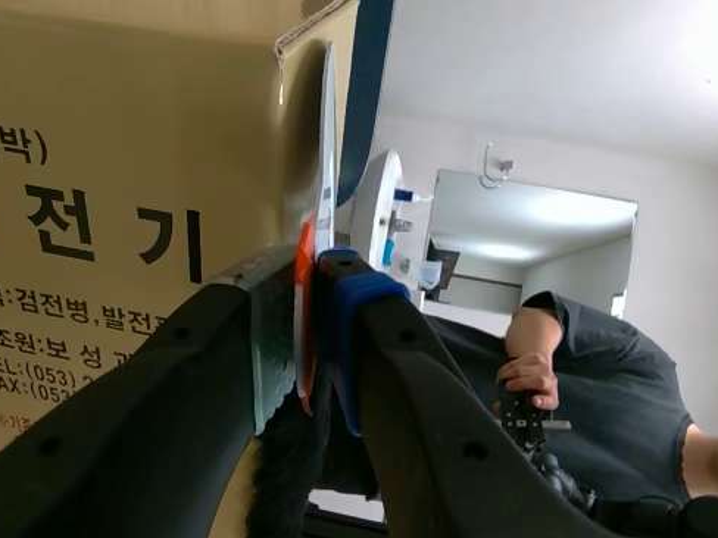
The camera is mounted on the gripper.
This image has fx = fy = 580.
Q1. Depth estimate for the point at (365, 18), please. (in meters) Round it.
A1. 0.6 m

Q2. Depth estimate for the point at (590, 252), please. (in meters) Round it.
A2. 2.9 m

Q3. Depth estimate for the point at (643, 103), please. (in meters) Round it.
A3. 2.1 m

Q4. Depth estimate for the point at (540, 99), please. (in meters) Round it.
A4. 2.2 m

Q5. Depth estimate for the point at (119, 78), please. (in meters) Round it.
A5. 0.1 m

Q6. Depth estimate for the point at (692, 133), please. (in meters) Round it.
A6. 2.2 m

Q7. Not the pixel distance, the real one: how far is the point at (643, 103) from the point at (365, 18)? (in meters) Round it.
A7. 1.9 m

